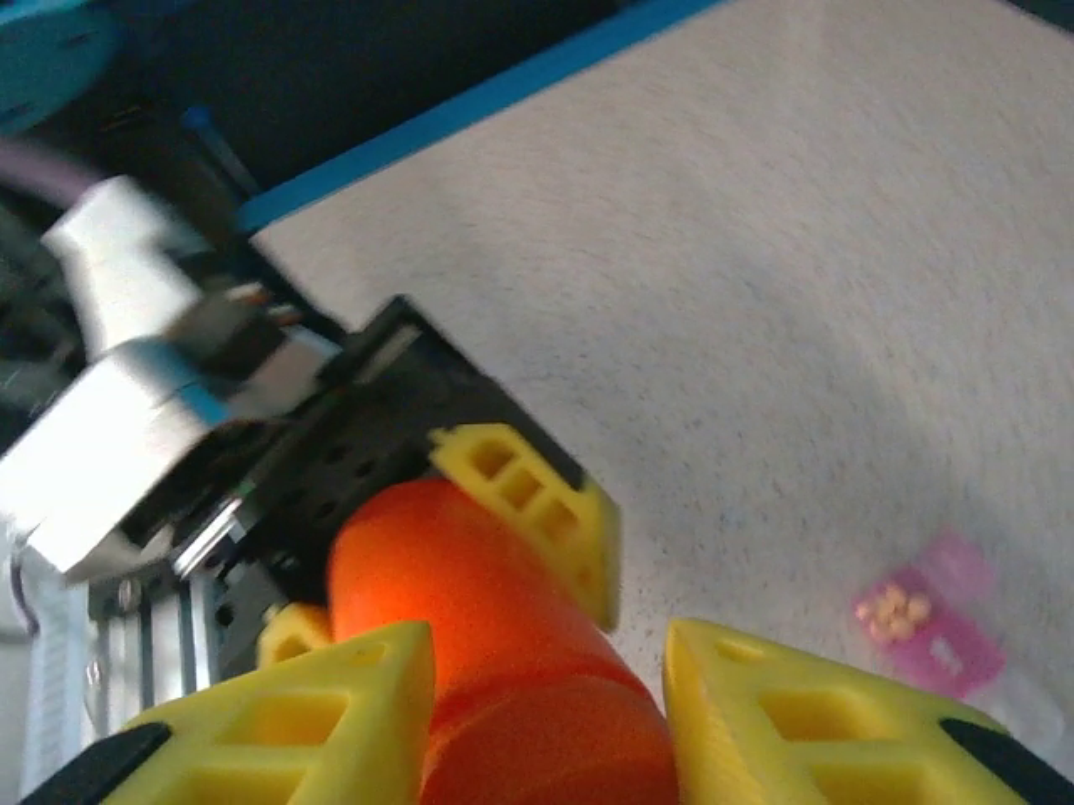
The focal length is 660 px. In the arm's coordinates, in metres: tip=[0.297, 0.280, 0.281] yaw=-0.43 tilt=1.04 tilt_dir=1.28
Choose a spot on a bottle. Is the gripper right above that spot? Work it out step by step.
Bottle: pixel (489, 638)
Going straight down, the gripper lands at: (559, 663)
Error right in the image ≈ -0.012 m
Error up in the image ≈ 0.005 m
Image right, in the arm's axes = (cos(yaw), sin(yaw)) = (cos(-0.43), sin(-0.43)) = (0.909, -0.417)
Image up, in the arm's axes = (-sin(yaw), cos(yaw)) = (0.417, 0.909)
Move = error right × image right + error up × image up = -0.012 × (0.909, -0.417) + 0.005 × (0.417, 0.909) = (-0.009, 0.010) m
Goal = tip + move = (0.297, 0.280) + (-0.009, 0.010) = (0.288, 0.290) m
Length of the move = √((-0.009)² + 0.010²) = 0.013 m
Lined up (within 0.02 m)? 0.013 < 0.02, so yes
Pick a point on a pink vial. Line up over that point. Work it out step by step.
Pink vial: pixel (922, 616)
Going straight down, the gripper lands at: (559, 663)
Error right in the image ≈ 0.125 m
Error up in the image ≈ 0.063 m
Image right, in the arm's axes = (cos(yaw), sin(yaw)) = (cos(-0.43), sin(-0.43)) = (0.909, -0.417)
Image up, in the arm's axes = (-sin(yaw), cos(yaw)) = (0.417, 0.909)
Move = error right × image right + error up × image up = 0.125 × (0.909, -0.417) + 0.063 × (0.417, 0.909) = (0.140, 0.005) m
Goal = tip + move = (0.297, 0.280) + (0.140, 0.005) = (0.437, 0.285) m
Length of the move = √(0.140² + 0.005²) = 0.140 m
Lined up to begin with (within 0.02 m)? 0.140 ≥ 0.02, so no
